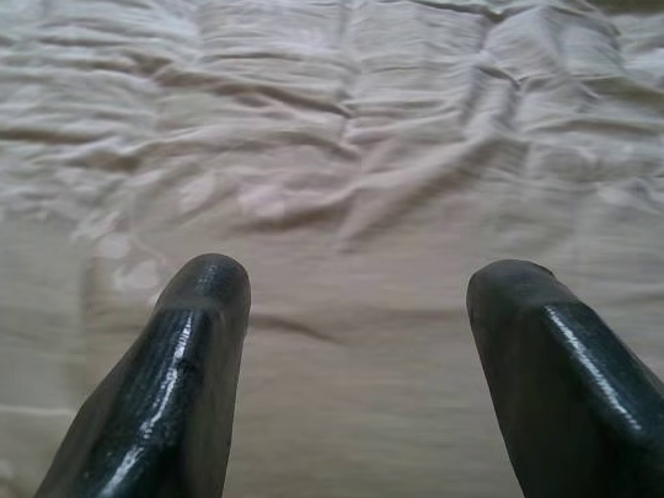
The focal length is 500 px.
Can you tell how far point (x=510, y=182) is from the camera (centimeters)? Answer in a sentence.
From the lens, point (x=510, y=182) is about 35.1 cm away.

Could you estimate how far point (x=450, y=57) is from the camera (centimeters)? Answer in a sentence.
The range from the camera to point (x=450, y=57) is 46.4 cm.

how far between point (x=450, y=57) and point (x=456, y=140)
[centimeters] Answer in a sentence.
The segment joining point (x=450, y=57) and point (x=456, y=140) has a length of 13.3 cm.

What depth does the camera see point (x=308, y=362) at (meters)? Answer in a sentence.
Point (x=308, y=362) sits 0.245 m from the camera.

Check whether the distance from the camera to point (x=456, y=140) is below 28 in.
Yes

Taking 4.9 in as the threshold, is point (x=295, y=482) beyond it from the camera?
Yes

